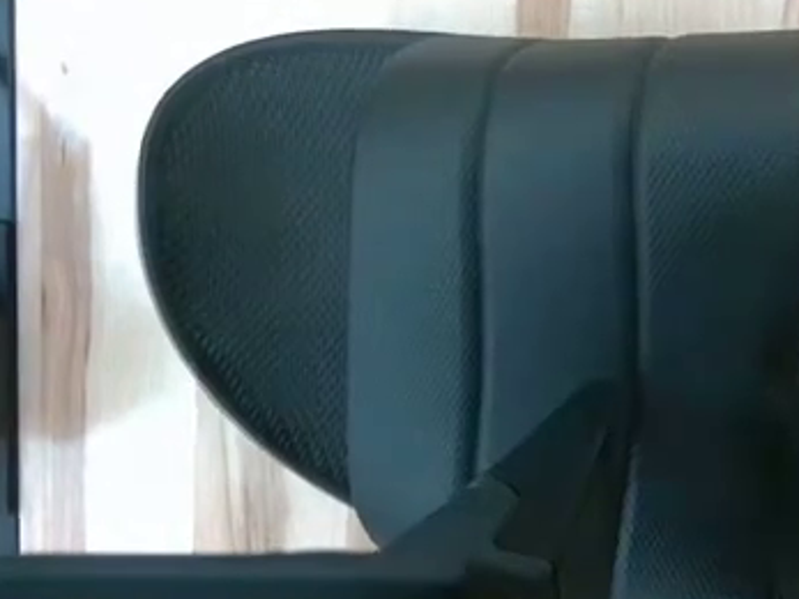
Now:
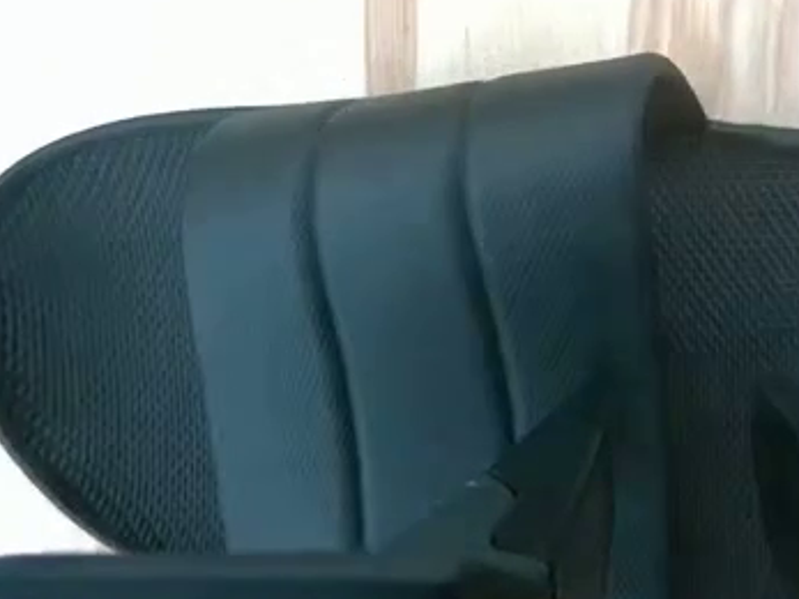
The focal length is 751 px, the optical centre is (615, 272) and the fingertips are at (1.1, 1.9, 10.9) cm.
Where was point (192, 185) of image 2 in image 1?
[367, 111]
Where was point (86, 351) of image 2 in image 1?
[251, 266]
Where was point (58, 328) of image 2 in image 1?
[228, 240]
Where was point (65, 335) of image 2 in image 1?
[233, 247]
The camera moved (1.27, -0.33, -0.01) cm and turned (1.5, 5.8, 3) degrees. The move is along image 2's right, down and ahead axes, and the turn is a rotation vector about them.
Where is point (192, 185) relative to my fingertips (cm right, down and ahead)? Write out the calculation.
In image 1: (367, 111)
Lens distortion: small
Corrected for the turn = (367, 111) rotated by (-1.5, -5.8, -3) degrees = (273, 141)
Disparity in x = 273 - 192 = 81 px
Pixels from centre = 273 - 615 = -342 px
Depth = (focal length × move right - pixels from centre × move ahead) / disparity = (751 × 1.27 - (-342) × (-0.01)) / 81 = (953.77 - 3.42) / 81 = 950.35 / 81 = 11.7 cm
Right of the camera = (x - centre x) × depth / focal length = (192 - 615) × 11.7 / 751 = -6.6 cm
Down from the camera = (y - centre y) × depth / focal length = (185 - 272) × 11.7 / 751 = -1.4 cm
From the fingertips = (right, down, depth) - fingertips = (-6.6, -1.4, 11.7) - (1.1, 1.9, 10.9) = (-7.7, -3.3, 0.8) cm
Would the fingertips close on that exact spot? no
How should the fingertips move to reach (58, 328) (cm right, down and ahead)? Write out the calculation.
In image 1: (228, 240)
Lens distortion: small
Corrected for the turn = (228, 240) rotated by (-1.5, -5.8, -3) degrees = (126, 282)
Disparity in x = 126 - 58 = 68 px
Pixels from centre = 126 - 615 = -489 px
Depth = (focal length × move right - pixels from centre × move ahead) / disparity = (751 × 1.27 - (-489) × (-0.01)) / 68 = (953.77 - 4.89) / 68 = 948.88 / 68 = 14.0 cm
Right of the camera = (x - centre x) × depth / focal length = (58 - 615) × 14.0 / 751 = -10.4 cm
Down from the camera = (y - centre y) × depth / focal length = (328 - 272) × 14.0 / 751 = 1.0 cm
From the fingertips = (right, down, depth) - fingertips = (-10.4, 1.0, 14.0) - (1.1, 1.9, 10.9) = (-11.5, -0.9, 3.1) cm
Would the fingertips close on that exact spot? no
